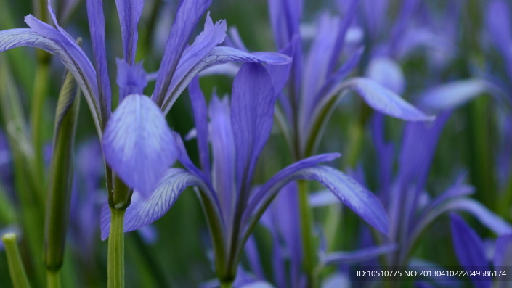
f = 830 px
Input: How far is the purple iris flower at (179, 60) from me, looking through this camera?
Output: Its depth is about 210 millimeters.
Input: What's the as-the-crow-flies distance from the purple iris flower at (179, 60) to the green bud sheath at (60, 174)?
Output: Straight line: 46 millimeters.
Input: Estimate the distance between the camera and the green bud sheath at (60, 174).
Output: I'd estimate 223 millimeters.
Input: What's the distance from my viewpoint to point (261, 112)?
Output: Point (261, 112) sits about 217 millimeters away.
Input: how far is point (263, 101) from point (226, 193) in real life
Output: Somewhere around 31 millimeters.
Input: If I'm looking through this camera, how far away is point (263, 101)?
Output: Point (263, 101) sits about 216 millimeters away.
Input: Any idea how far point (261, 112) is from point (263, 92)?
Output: Roughly 7 millimeters.
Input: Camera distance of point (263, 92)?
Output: Point (263, 92) sits about 214 millimeters away.
